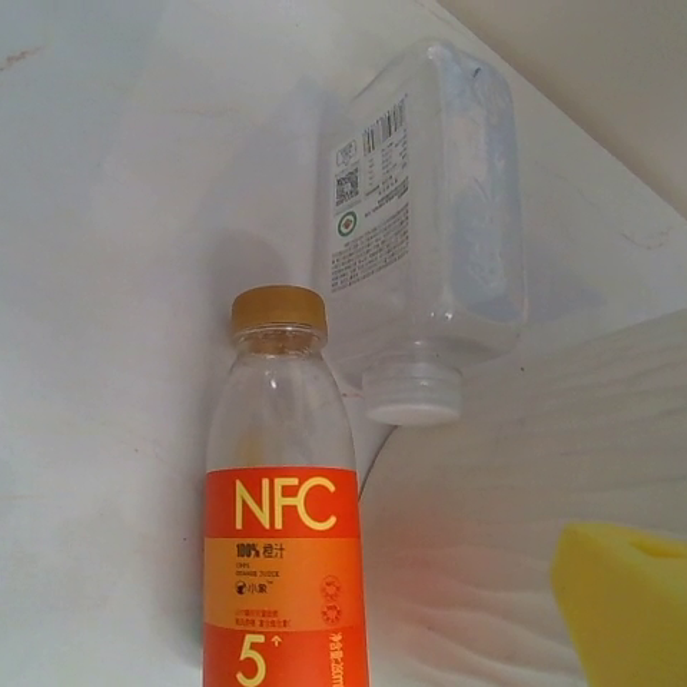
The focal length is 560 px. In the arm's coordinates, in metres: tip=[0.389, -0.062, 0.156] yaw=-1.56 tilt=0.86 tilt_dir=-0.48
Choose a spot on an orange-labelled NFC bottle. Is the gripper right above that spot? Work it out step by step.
Orange-labelled NFC bottle: pixel (286, 544)
Spot straight below the gripper: (95, 529)
Gap right in the image ≈ 0.052 m
Gap up in the image ≈ -0.005 m
Image right, in the arm's axes = (cos(yaw), sin(yaw)) = (cos(-1.56), sin(-1.56)) = (0.011, -1.000)
Image up, in the arm's axes = (-sin(yaw), cos(yaw)) = (1.000, 0.011)
Move = gap right * image right + gap up * image up = 0.052 * (0.011, -1.000) + (-0.005) * (1.000, 0.011) = (-0.004, -0.052) m
New position = tip + move = (0.389, -0.062) + (-0.004, -0.052) = (0.385, -0.114) m
Length of the move = sqrt((-0.004)^2 + (-0.052)^2) = 0.052 m
Lined up (within 0.02 m)? 0.052 >= 0.02, so no
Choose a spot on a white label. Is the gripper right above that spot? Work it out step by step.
White label: pixel (374, 195)
Spot straight below the gripper: (95, 529)
Gap right in the image ≈ 0.105 m
Gap up in the image ≈ 0.142 m
Image right, in the arm's axes = (cos(yaw), sin(yaw)) = (cos(-1.56), sin(-1.56)) = (0.011, -1.000)
Image up, in the arm's axes = (-sin(yaw), cos(yaw)) = (1.000, 0.011)
Move = gap right * image right + gap up * image up = 0.105 * (0.011, -1.000) + 0.142 * (1.000, 0.011) = (0.143, -0.103) m
New position = tip + move = (0.389, -0.062) + (0.143, -0.103) = (0.532, -0.165) m
Length of the move = sqrt(0.143^2 + (-0.103)^2) = 0.176 m
Lined up (within 0.02 m)? 0.176 >= 0.02, so no
